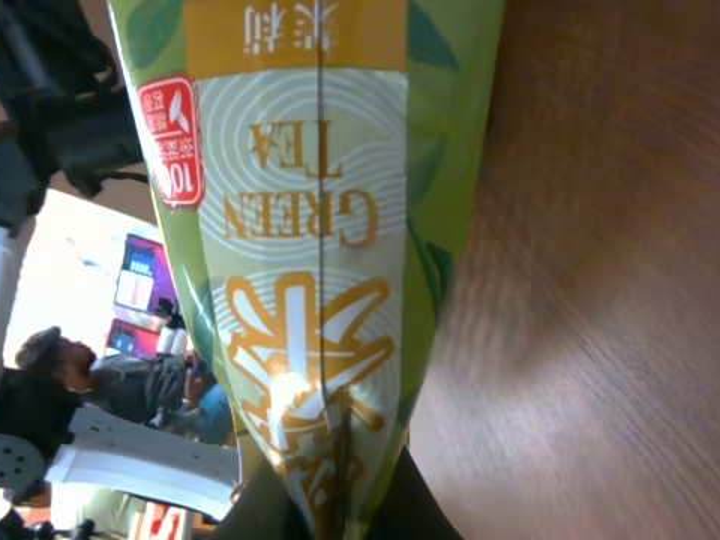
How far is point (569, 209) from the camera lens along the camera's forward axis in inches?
17.95

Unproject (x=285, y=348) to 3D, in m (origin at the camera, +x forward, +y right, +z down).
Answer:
(0.064, -0.010, 0.010)

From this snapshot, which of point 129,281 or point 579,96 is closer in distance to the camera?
point 579,96

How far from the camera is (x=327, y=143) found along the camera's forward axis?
0.058 m

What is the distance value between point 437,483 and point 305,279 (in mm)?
502

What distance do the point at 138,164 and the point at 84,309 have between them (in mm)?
2972

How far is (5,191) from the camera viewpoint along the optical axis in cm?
35.1

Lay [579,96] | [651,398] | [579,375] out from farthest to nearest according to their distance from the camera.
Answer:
[579,96] → [579,375] → [651,398]

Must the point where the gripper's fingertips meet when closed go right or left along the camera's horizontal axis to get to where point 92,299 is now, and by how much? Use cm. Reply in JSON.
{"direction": "left", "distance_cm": 165.7}

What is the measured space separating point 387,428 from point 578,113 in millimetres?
499

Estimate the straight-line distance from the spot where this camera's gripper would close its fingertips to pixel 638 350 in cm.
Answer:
32.9

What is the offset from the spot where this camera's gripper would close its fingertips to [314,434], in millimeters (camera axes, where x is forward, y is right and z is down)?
(-30, -1, -13)

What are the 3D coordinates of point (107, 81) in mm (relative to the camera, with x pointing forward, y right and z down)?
(379, -204, -152)

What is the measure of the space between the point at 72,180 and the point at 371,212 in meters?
0.385

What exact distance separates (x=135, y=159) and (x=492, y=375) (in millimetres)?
375

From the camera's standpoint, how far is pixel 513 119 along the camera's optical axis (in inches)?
22.87

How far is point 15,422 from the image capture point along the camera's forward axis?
0.423m

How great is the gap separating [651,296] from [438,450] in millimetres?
270

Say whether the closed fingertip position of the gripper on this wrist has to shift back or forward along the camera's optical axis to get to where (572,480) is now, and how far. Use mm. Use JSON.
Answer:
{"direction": "forward", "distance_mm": 273}

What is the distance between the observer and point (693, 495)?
29.4cm

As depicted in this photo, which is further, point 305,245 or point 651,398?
point 651,398

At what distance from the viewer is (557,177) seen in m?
0.484

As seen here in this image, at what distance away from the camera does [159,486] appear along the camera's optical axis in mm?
485

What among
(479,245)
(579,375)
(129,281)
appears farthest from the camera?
(129,281)

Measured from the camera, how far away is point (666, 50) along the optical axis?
410 millimetres

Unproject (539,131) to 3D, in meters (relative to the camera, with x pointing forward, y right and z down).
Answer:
(0.530, 0.192, -0.149)

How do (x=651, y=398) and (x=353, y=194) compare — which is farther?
(x=651, y=398)
